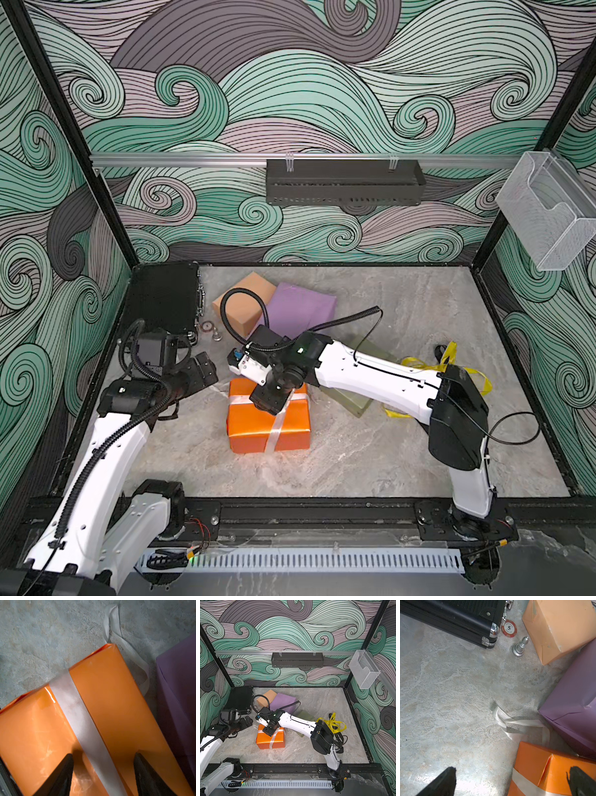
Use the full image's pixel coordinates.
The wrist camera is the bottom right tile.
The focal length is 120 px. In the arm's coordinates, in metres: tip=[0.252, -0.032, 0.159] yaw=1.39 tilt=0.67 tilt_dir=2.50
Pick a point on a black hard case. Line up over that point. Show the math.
Black hard case: pixel (449, 616)
Going straight down, the gripper lands at: (487, 740)
Error right in the picture ~ -0.072 m
Error up in the picture ~ 0.193 m
Picture right, in the arm's axes = (cos(yaw), sin(yaw)) = (cos(1.39), sin(1.39)) = (0.180, 0.984)
Picture up, in the arm's axes = (-sin(yaw), cos(yaw)) = (-0.984, 0.180)
Move = error right * picture right + error up * picture up = -0.072 * (0.180, 0.984) + 0.193 * (-0.984, 0.180) = (-0.203, -0.036) m
Target = tip + move = (0.252, -0.032) + (-0.203, -0.036) = (0.049, -0.068) m
Length of the move = sqrt((-0.203)**2 + (-0.036)**2) = 0.206 m
Lined up to begin with (within 0.02 m)? 0.206 >= 0.02, so no
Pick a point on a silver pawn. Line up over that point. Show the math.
Silver pawn: pixel (520, 647)
Going straight down, the gripper lands at: (487, 740)
Error right in the picture ~ 0.062 m
Error up in the picture ~ 0.187 m
Picture right, in the arm's axes = (cos(yaw), sin(yaw)) = (cos(1.39), sin(1.39)) = (0.180, 0.984)
Picture up, in the arm's axes = (-sin(yaw), cos(yaw)) = (-0.984, 0.180)
Move = error right * picture right + error up * picture up = 0.062 * (0.180, 0.984) + 0.187 * (-0.984, 0.180) = (-0.173, 0.095) m
Target = tip + move = (0.252, -0.032) + (-0.173, 0.095) = (0.079, 0.063) m
Length of the move = sqrt((-0.173)**2 + 0.095**2) = 0.197 m
Lined up to begin with (within 0.02 m)? 0.197 >= 0.02, so no
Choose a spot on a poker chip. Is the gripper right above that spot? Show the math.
Poker chip: pixel (509, 628)
Going straight down, the gripper lands at: (487, 740)
Error right in the picture ~ 0.043 m
Error up in the picture ~ 0.241 m
Picture right, in the arm's axes = (cos(yaw), sin(yaw)) = (cos(1.39), sin(1.39)) = (0.180, 0.984)
Picture up, in the arm's axes = (-sin(yaw), cos(yaw)) = (-0.984, 0.180)
Move = error right * picture right + error up * picture up = 0.043 * (0.180, 0.984) + 0.241 * (-0.984, 0.180) = (-0.229, 0.086) m
Target = tip + move = (0.252, -0.032) + (-0.229, 0.086) = (0.023, 0.054) m
Length of the move = sqrt((-0.229)**2 + 0.086**2) = 0.245 m
Lined up (within 0.02 m)? 0.245 >= 0.02, so no
